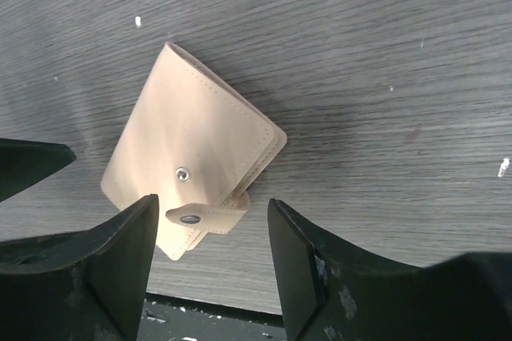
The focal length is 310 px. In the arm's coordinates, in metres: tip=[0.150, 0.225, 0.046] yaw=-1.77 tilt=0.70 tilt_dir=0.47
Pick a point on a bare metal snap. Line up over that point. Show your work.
Bare metal snap: at (190, 219)
Spot straight below the gripper: (210, 205)
Error right in the picture ≈ -0.008 m
Error up in the picture ≈ -0.007 m
Picture right, in the arm's axes = (cos(yaw), sin(yaw)) = (cos(-1.77), sin(-1.77)) = (-0.198, -0.980)
Picture up, in the arm's axes = (-sin(yaw), cos(yaw)) = (0.980, -0.198)
Move = error right · picture right + error up · picture up = -0.008 · (-0.198, -0.980) + (-0.007) · (0.980, -0.198) = (-0.005, 0.009) m
Target = tip + move = (0.150, 0.225) + (-0.005, 0.009) = (0.145, 0.234) m
Length of the move = √((-0.005)² + 0.009²) = 0.010 m
Lined up before the move (within 0.02 m)? 0.010 < 0.02, so yes
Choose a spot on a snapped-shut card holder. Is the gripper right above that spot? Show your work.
Snapped-shut card holder: at (200, 142)
Spot straight below the gripper: (210, 205)
Error right in the picture ≈ -0.013 m
Error up in the picture ≈ 0.027 m
Picture right, in the arm's axes = (cos(yaw), sin(yaw)) = (cos(-1.77), sin(-1.77)) = (-0.198, -0.980)
Picture up, in the arm's axes = (-sin(yaw), cos(yaw)) = (0.980, -0.198)
Move = error right · picture right + error up · picture up = -0.013 · (-0.198, -0.980) + 0.027 · (0.980, -0.198) = (0.029, 0.007) m
Target = tip + move = (0.150, 0.225) + (0.029, 0.007) = (0.179, 0.232) m
Length of the move = √(0.029² + 0.007²) = 0.030 m
Lined up (within 0.02 m)? 0.030 ≥ 0.02, so no
